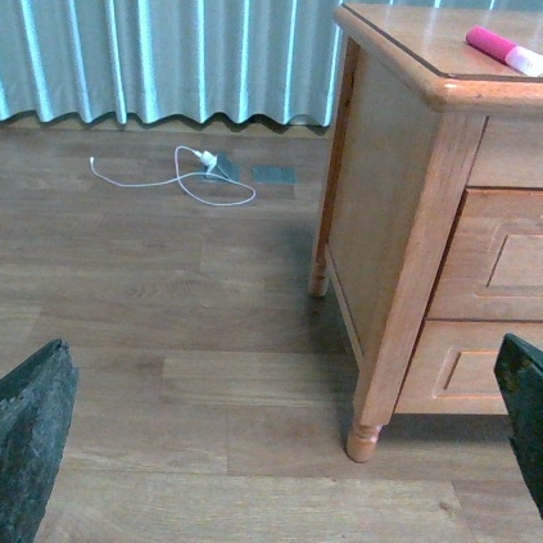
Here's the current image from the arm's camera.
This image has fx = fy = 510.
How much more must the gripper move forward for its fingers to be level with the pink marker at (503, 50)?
It's 37.4 cm.
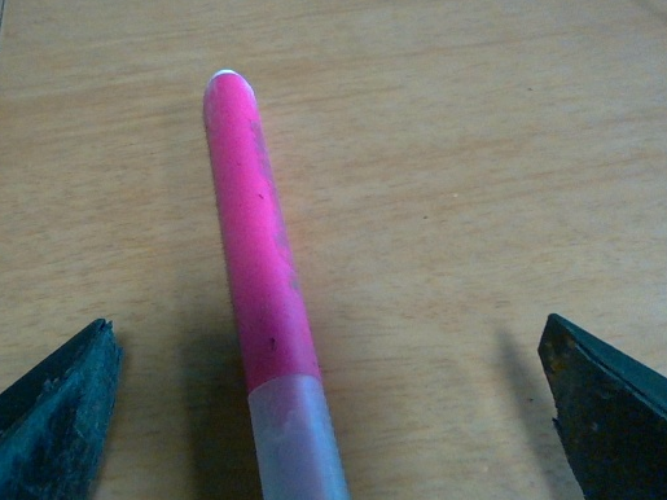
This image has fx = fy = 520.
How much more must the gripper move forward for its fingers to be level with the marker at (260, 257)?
It's 2.3 cm.
